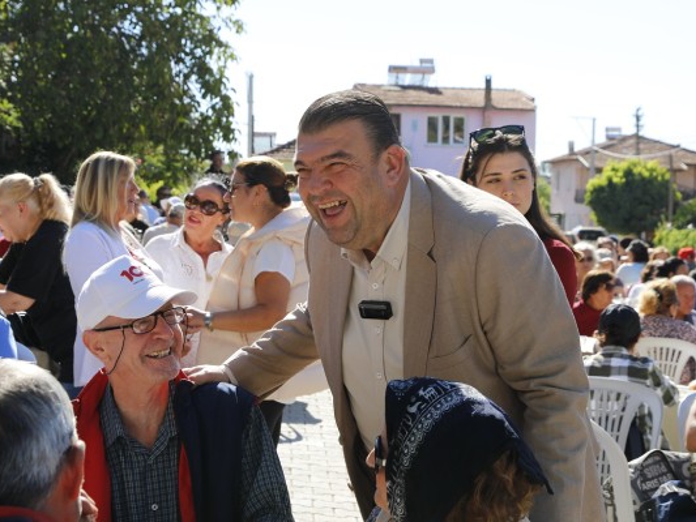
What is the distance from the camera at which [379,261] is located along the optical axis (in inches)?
116

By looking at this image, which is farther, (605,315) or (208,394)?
(605,315)

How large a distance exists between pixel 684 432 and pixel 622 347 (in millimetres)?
1012

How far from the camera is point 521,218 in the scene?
2823 millimetres

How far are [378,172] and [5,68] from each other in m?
17.8

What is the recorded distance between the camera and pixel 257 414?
10.7 ft

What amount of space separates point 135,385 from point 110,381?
8 centimetres

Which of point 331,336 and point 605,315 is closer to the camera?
point 331,336

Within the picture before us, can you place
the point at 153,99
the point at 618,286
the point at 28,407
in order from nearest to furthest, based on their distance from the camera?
1. the point at 28,407
2. the point at 618,286
3. the point at 153,99

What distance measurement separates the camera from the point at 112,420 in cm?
321

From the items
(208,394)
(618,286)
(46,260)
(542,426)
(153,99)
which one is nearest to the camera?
(542,426)

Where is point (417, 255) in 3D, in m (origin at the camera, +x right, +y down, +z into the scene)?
(0.18, -0.01, 2.83)

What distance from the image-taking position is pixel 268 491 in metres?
3.19

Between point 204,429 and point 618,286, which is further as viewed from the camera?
point 618,286

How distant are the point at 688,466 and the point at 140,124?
17.7 meters

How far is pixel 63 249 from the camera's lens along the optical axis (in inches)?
212

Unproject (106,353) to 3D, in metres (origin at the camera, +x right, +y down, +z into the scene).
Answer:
(-0.71, 0.27, 3.26)

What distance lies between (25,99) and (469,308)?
18.7 metres

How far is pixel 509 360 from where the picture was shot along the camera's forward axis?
276 centimetres

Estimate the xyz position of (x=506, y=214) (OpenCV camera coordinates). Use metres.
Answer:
(0.40, -0.12, 2.80)

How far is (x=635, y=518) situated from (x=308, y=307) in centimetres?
204

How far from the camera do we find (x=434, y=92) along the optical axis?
68.0 meters

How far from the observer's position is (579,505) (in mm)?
2721
